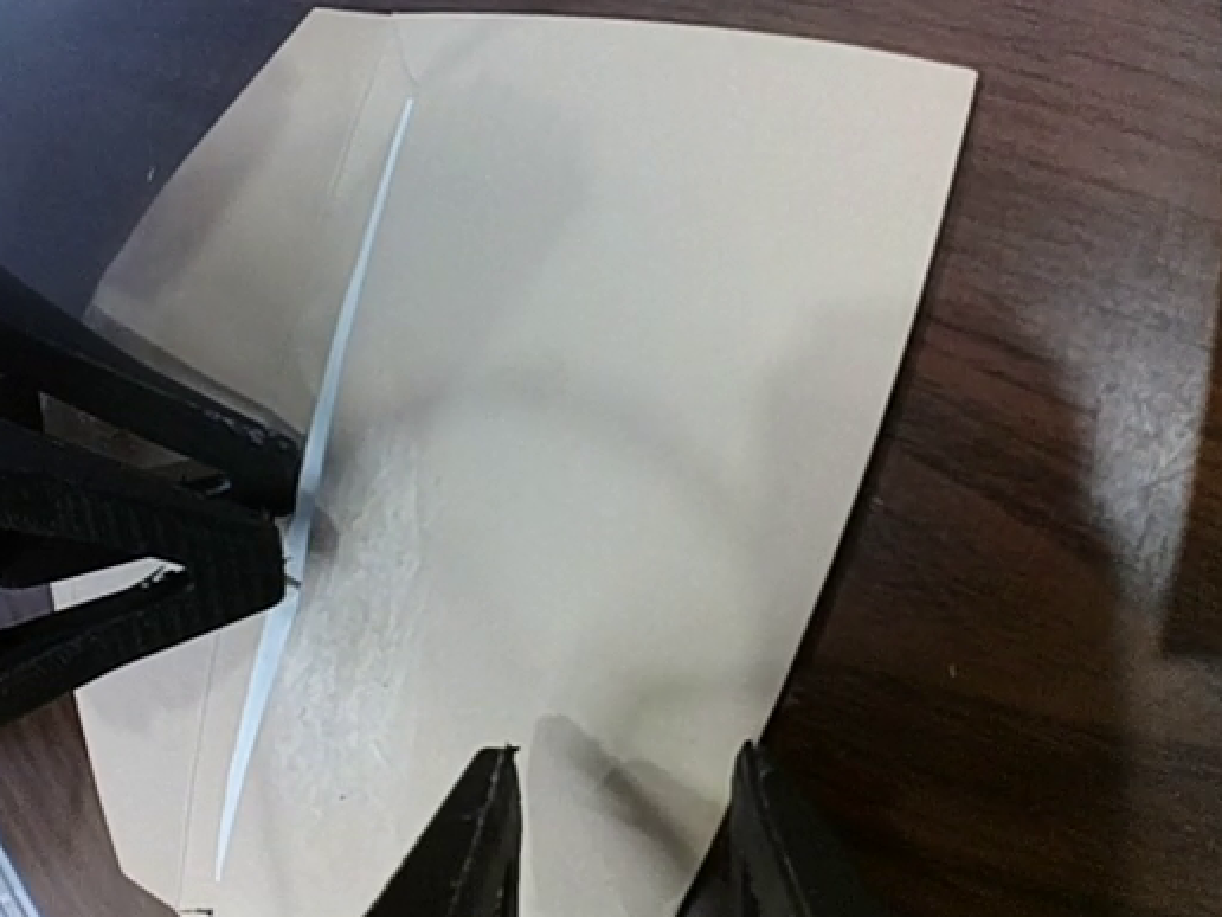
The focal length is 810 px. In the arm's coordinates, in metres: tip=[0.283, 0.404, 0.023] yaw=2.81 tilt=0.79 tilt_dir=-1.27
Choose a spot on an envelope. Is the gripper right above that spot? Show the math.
Envelope: at (650, 264)
Where the gripper would land: (656, 771)
Offset right in the picture ~ 0.002 m
Offset up in the picture ~ 0.071 m
Picture right, in the arm's axes = (cos(yaw), sin(yaw)) = (cos(2.81), sin(2.81)) = (-0.946, 0.326)
Picture up, in the arm's axes = (-sin(yaw), cos(yaw)) = (-0.326, -0.946)
Move = offset right * picture right + offset up * picture up = 0.002 * (-0.946, 0.326) + 0.071 * (-0.326, -0.946) = (-0.025, -0.067) m
New position = tip + move = (0.283, 0.404) + (-0.025, -0.067) = (0.258, 0.337) m
Distance to move = sqrt((-0.025)**2 + (-0.067)**2) = 0.072 m
Lined up (within 0.02 m)? 0.072 >= 0.02, so no
